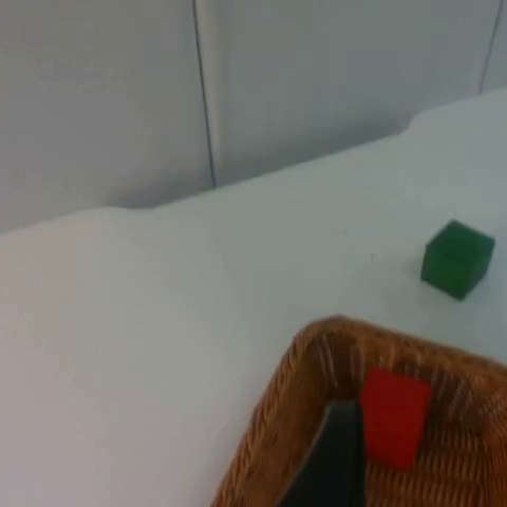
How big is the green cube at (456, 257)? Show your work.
Real size ≈ 6.6 cm
Endpoints: (441, 289), (471, 228)
Size in pixels = √((471 - 441)² + (289 - 228)²) = 68 px
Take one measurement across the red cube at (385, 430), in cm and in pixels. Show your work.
Real size ≈ 6.4 cm
Endpoints: (377, 460), (402, 376)
Size in pixels = √((402 - 377)² + (460 - 376)²) = 88 px
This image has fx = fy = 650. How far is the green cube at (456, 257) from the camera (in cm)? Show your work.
Distance = focal length × real size / size in pixels = 650 × 6.6 / 68 = 63.1 cm
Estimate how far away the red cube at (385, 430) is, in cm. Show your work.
Distance = focal length × real size / size in pixels = 650 × 6.4 / 88 = 47.3 cm
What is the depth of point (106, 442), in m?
0.500
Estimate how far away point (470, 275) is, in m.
0.598
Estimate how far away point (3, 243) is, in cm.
65.1
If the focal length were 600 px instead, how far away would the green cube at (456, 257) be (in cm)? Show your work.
Distance = focal length × real size / size in pixels = 600 × 6.6 / 68 = 58.2 cm
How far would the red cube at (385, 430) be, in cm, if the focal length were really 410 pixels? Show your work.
Distance = focal length × real size / size in pixels = 410 × 6.4 / 88 = 29.8 cm
